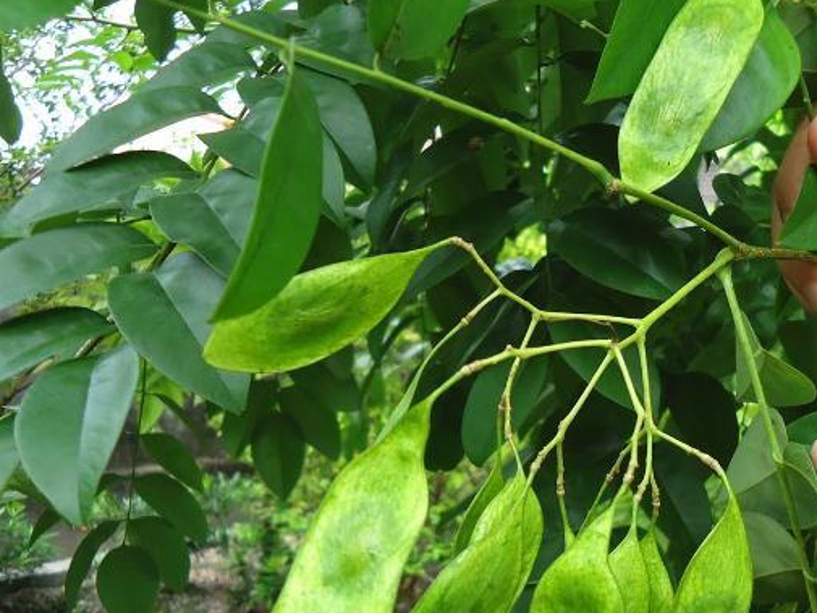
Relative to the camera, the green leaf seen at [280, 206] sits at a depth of 32 cm.
